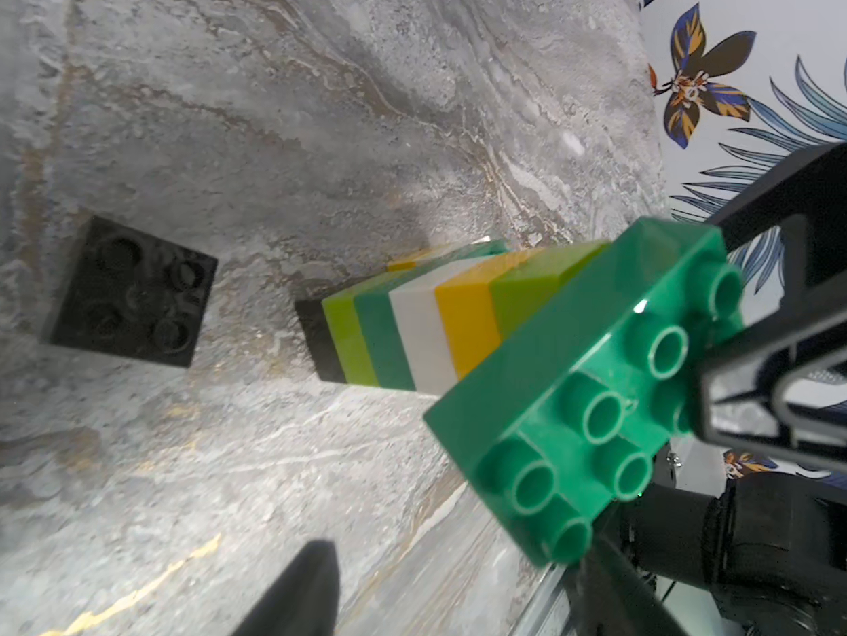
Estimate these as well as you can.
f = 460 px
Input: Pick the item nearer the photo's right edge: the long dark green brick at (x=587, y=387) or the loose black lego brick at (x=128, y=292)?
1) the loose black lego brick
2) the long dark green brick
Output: 2) the long dark green brick
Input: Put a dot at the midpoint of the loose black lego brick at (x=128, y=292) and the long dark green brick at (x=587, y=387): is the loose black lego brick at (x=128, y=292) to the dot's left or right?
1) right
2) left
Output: 2) left
